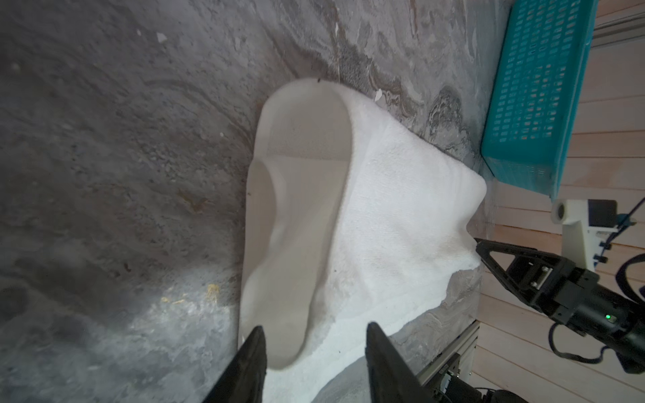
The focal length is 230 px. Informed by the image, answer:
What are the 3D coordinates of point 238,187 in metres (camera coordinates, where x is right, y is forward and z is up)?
(-0.044, 0.126, 0.010)

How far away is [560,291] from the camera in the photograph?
0.255m

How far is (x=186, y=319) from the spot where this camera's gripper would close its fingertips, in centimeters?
7.2

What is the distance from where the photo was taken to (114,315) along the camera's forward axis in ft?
0.322

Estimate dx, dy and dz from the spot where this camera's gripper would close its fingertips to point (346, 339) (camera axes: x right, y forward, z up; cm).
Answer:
(2.5, 8.7, -4.8)

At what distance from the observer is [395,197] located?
7.23 inches

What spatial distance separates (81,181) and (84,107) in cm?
2.6

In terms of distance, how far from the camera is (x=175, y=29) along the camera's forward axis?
0.098m

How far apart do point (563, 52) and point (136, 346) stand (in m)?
0.574

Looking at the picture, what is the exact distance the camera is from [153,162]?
9.9 cm

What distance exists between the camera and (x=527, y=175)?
1.284 ft

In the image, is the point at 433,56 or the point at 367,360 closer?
the point at 367,360

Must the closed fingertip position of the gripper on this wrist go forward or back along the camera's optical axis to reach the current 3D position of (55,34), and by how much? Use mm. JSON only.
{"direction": "back", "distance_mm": 17}

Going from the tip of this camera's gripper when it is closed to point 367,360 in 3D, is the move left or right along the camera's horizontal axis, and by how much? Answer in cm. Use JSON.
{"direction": "right", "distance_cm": 2.2}

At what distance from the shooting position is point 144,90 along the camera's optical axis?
0.094m

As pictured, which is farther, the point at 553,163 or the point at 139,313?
the point at 553,163

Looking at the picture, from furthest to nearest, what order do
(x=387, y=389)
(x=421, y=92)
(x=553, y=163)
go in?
1. (x=553, y=163)
2. (x=421, y=92)
3. (x=387, y=389)

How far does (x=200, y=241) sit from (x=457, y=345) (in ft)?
2.049

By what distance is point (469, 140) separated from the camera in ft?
1.216

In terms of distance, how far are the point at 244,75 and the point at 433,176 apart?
7.41 inches

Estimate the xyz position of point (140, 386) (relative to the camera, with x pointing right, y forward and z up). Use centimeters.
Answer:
(-8.5, 10.9, -8.1)

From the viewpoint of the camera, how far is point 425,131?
26.5cm

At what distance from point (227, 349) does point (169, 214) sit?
0.084 meters

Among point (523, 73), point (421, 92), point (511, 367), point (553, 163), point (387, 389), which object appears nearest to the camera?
point (387, 389)

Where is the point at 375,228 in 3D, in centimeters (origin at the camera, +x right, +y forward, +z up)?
(4.4, 16.9, -1.6)

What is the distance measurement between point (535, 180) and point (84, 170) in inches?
22.34

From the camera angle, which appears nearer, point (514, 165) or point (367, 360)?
point (367, 360)
